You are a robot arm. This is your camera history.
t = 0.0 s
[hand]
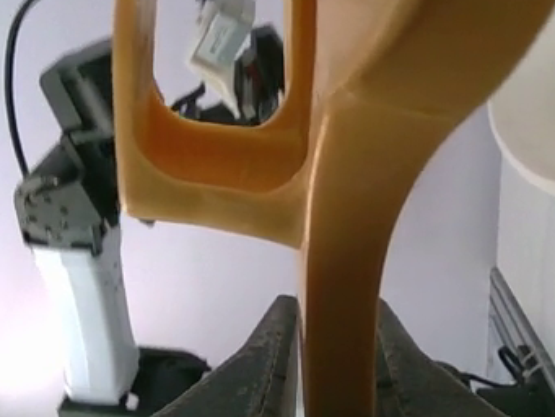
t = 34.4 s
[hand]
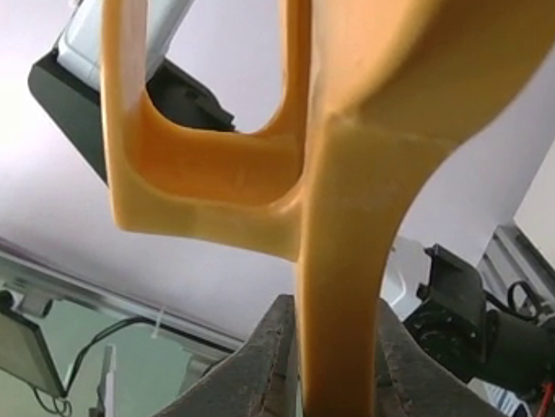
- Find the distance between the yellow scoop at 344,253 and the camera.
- ~8.0 centimetres.
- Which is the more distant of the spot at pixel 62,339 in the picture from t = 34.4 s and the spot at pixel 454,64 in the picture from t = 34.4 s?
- The spot at pixel 62,339 in the picture from t = 34.4 s.
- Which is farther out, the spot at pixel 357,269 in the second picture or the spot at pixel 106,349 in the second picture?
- The spot at pixel 106,349 in the second picture.
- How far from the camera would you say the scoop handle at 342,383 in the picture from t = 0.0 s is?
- ~8.6 centimetres.
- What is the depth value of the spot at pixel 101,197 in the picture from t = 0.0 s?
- ~48.7 centimetres.
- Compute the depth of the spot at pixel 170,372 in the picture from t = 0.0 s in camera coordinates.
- ~63.0 centimetres.
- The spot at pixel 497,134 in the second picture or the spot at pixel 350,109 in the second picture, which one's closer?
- The spot at pixel 350,109 in the second picture.
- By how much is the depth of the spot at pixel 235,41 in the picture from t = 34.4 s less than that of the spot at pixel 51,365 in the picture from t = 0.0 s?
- 20.2 centimetres.
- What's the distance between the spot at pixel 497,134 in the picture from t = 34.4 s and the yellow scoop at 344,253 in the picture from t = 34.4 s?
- ~76.2 centimetres.
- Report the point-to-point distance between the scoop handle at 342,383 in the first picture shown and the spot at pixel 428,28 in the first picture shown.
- ~4.8 centimetres.
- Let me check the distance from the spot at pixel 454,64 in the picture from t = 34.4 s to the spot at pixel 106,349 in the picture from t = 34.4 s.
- ~84.1 centimetres.
